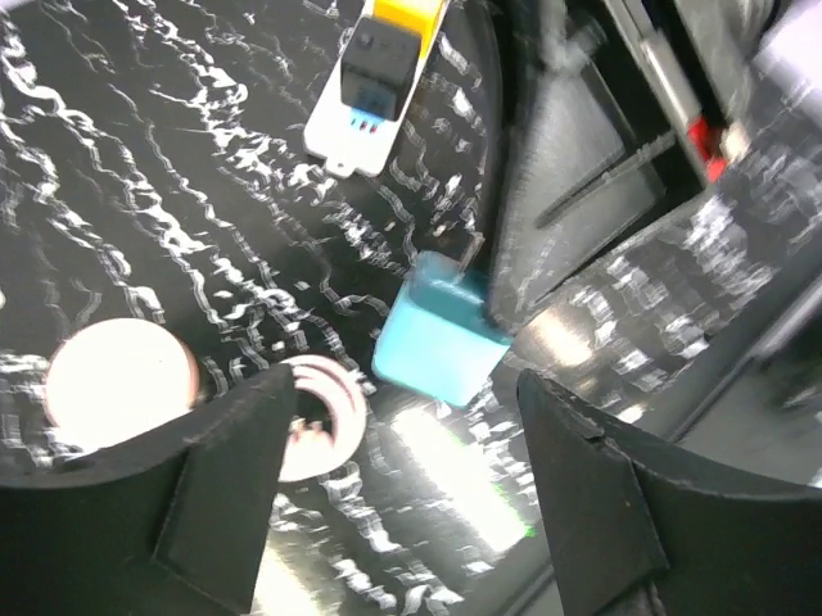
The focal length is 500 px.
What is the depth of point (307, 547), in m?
0.396
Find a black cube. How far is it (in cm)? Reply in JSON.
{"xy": [380, 54], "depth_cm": 43.3}
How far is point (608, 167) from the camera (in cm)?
15.4
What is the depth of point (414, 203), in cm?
49.6
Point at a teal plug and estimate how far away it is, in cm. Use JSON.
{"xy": [438, 349], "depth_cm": 17.3}
